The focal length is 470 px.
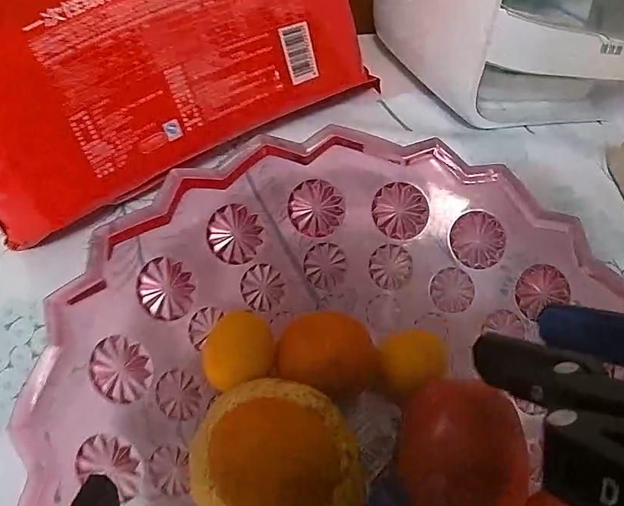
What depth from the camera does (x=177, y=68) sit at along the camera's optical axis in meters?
0.254

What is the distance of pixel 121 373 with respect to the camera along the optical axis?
17.9 centimetres

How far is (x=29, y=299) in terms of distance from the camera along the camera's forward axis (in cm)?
24.7

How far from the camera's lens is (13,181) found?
226 millimetres

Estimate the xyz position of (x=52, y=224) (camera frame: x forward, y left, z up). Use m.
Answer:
(0.250, 0.152, 0.023)

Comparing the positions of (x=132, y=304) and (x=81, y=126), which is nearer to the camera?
(x=132, y=304)

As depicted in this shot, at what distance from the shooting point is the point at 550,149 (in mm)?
363

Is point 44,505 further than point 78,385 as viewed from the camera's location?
No

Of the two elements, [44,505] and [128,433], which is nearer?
[44,505]

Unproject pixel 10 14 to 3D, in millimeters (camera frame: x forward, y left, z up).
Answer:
(183, 142, 135)

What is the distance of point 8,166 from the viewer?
220mm

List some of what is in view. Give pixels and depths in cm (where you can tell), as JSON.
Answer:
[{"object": "orange", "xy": [276, 463], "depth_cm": 14.2}, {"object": "red apple", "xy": [462, 459], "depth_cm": 14.8}, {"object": "pink cut-glass fruit tray", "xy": [394, 215]}]

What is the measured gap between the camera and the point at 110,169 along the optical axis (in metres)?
0.253

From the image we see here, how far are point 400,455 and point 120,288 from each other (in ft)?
0.440

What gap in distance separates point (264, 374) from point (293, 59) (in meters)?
0.212

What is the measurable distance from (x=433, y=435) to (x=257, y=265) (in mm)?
119

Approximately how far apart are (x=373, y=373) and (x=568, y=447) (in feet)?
0.429

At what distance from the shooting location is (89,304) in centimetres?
17.7
